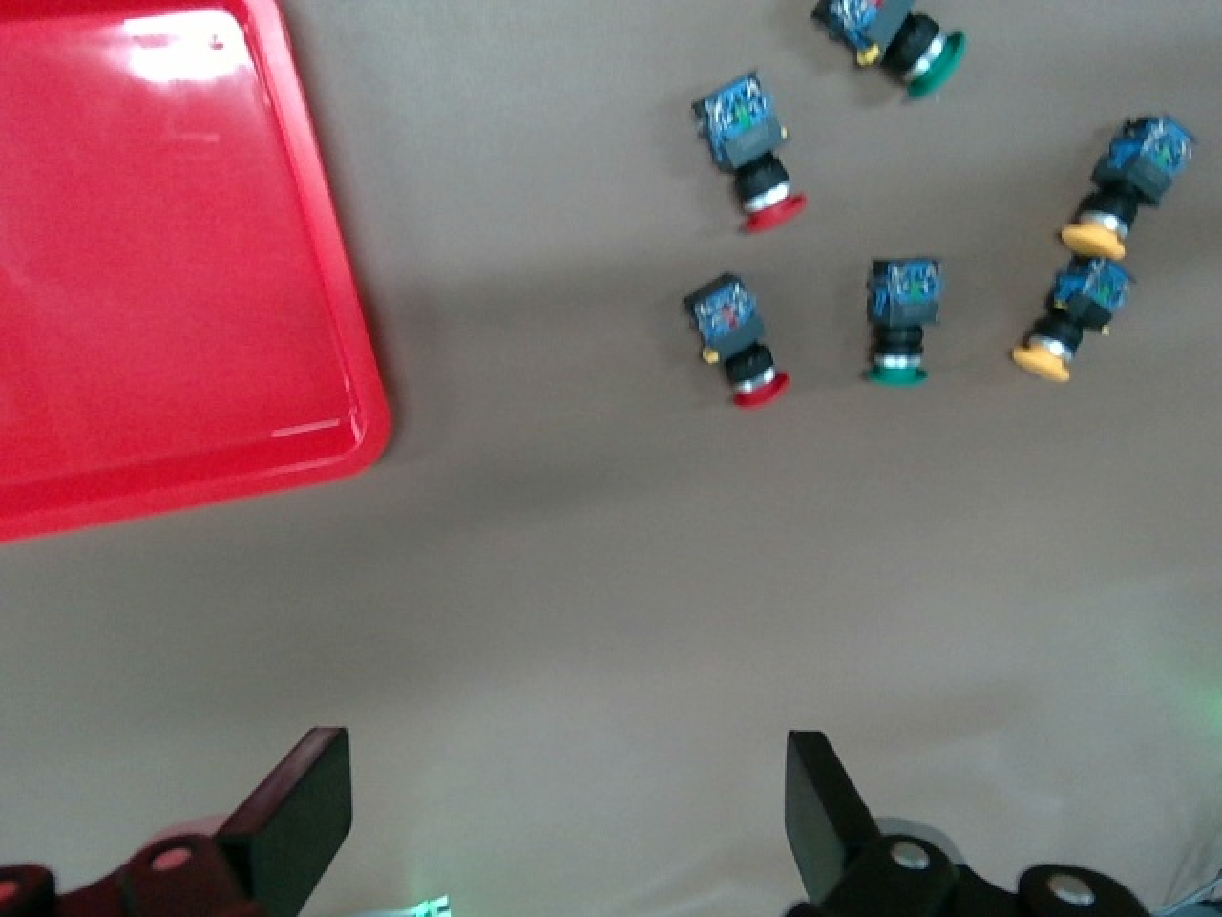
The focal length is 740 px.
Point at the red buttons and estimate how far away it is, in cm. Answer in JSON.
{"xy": [732, 344], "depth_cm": 44.0}
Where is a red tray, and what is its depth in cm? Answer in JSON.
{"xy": [172, 287], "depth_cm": 39.3}
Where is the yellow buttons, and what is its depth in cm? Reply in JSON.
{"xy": [1072, 316], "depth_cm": 48.9}
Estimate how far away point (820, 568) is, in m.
0.551
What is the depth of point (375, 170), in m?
0.392
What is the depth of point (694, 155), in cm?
42.3
